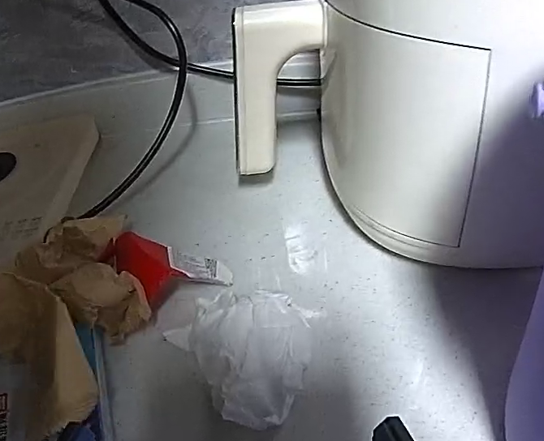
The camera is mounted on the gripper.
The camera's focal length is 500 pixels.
the spot at pixel <471, 85> depth estimate	203 millimeters.
distance between the spot at pixel <376, 414> and the white tissue at <252, 364>	62 millimeters.
the spot at pixel <351, 79> behind the white tissue at <252, 364> (depth)	37 millimeters.
the spot at pixel <146, 314> range from camera	244 millimeters.
distance from camera to the spot at pixel <206, 237>	320 millimeters.
depth of the spot at pixel <219, 24>	408 millimeters.
the spot at pixel <351, 79> / the spot at pixel <340, 363> distance	145 millimeters.
the spot at pixel <340, 363> range from camera	236 millimeters.
